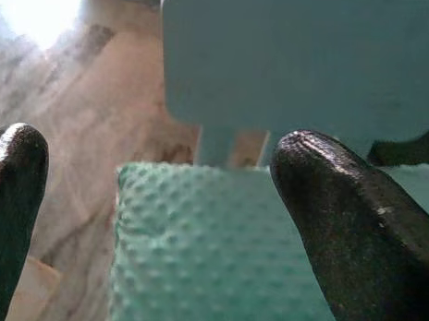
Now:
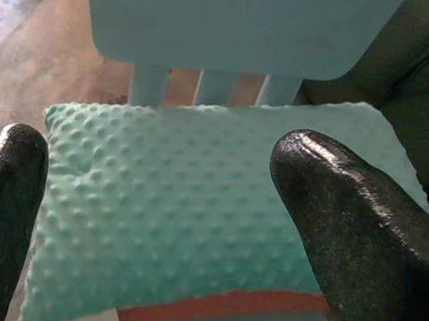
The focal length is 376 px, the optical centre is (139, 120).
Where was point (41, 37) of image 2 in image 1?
[99, 87]
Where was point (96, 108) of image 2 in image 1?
[167, 169]
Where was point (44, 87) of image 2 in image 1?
[103, 135]
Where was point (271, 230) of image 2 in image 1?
hidden
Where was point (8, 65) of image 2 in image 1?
[69, 114]
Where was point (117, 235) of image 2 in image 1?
[195, 301]
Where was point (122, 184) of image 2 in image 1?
[198, 249]
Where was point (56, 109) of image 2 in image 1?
[128, 168]
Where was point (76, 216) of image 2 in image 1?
[154, 279]
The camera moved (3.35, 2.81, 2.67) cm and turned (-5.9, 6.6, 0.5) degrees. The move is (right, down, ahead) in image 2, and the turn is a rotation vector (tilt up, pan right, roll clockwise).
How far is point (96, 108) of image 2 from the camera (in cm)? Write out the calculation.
Same point in image 1: (167, 169)
Lens distortion: small
Corrected for the turn = (167, 169) rotated by (5.9, -6.6, -0.5) degrees = (124, 130)
Shift in x = 124 − 96 = 28 px
Pixels from centre = 124 − 139 = -15 px
Depth = (focal length × move right − pixels from centre × move ahead) / shift = (376 × 3.35 − (-15) × 2.67) / 28 = (1259.6 − (-40.05)) / 28 = 1299.65 / 28 = 46.4 cm
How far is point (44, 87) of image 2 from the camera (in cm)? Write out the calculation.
Same point in image 1: (103, 135)
Lens distortion: small
Corrected for the turn = (103, 135) rotated by (5.9, -6.6, -0.5) degrees = (58, 97)
Shift in x = 58 − 44 = 14 px
Pixels from centre = 58 − 139 = -81 px
Depth = (focal length × move right − pixels from centre × move ahead) / shift = (376 × 3.35 − (-81) × 2.67) / 14 = (1259.6 − (-216.27)) / 14 = 1475.87 / 14 = 105.4 cm
